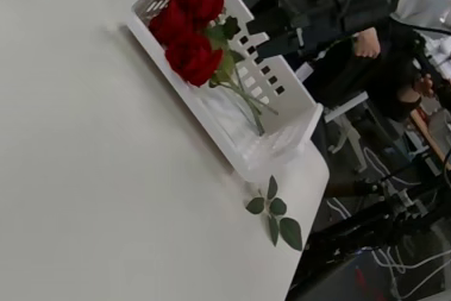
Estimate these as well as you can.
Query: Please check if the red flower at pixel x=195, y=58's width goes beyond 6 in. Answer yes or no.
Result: No.
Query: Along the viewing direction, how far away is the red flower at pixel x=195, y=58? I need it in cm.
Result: Around 73.9 cm.
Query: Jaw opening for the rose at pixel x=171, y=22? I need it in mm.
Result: Something like 61 mm.
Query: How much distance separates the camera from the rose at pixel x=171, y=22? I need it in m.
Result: Depth: 0.765 m.
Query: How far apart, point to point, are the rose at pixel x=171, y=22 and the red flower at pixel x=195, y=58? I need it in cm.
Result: ~8.1 cm
